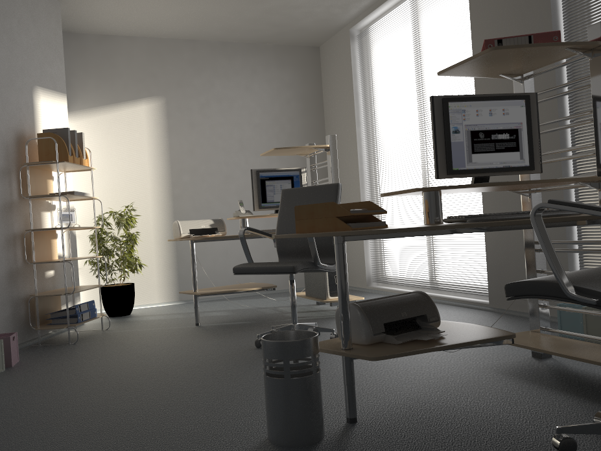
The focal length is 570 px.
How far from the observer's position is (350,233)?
203cm

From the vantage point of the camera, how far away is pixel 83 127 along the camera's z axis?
240 inches

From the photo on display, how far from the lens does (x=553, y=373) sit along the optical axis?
269cm

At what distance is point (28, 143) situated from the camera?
4591 millimetres

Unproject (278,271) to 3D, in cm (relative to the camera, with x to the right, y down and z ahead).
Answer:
(-13, 28, 350)

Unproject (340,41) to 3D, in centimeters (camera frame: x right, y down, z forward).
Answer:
(46, -212, 667)

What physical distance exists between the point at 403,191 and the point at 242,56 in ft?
15.7

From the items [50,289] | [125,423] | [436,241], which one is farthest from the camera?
[436,241]

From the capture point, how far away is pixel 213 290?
482 cm

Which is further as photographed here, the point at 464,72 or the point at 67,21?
the point at 67,21

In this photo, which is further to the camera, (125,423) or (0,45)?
(0,45)

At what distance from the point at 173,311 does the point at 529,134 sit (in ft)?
13.4

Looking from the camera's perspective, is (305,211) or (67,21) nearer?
(305,211)

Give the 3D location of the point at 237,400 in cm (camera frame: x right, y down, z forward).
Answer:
(-28, 79, 258)

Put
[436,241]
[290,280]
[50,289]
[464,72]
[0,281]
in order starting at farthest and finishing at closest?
[436,241] > [50,289] > [0,281] > [290,280] > [464,72]

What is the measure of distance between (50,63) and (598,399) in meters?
4.84

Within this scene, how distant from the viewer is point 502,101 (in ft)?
8.69

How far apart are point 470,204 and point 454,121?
2.54 meters

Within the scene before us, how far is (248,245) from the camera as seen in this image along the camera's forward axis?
22.2 feet

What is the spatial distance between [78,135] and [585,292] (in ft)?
13.9

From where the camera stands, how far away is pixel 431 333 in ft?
7.62

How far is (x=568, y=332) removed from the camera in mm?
2833

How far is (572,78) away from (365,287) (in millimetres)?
3292
